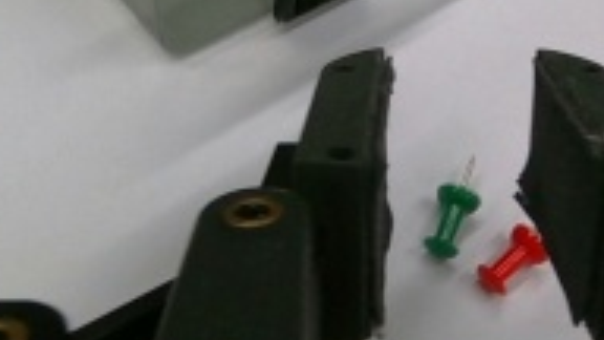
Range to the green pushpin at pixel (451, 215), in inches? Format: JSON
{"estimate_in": 5.2}

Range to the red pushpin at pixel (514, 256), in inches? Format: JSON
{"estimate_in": 5.0}

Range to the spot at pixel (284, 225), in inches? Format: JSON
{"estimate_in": 2.8}

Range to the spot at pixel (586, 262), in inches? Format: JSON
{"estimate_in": 3.1}

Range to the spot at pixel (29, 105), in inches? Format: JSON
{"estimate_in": 5.7}

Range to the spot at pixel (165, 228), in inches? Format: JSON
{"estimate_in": 5.2}

